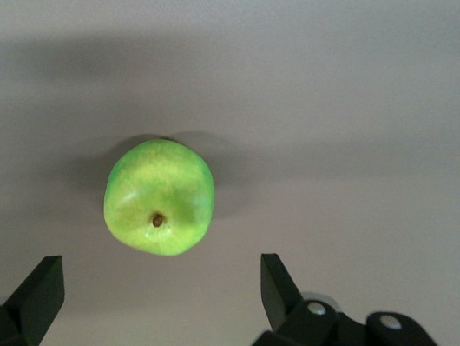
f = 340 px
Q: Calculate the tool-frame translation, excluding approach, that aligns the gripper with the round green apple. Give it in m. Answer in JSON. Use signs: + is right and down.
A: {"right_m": -0.004, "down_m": -0.018}
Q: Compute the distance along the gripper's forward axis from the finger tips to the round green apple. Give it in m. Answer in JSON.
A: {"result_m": 0.050}
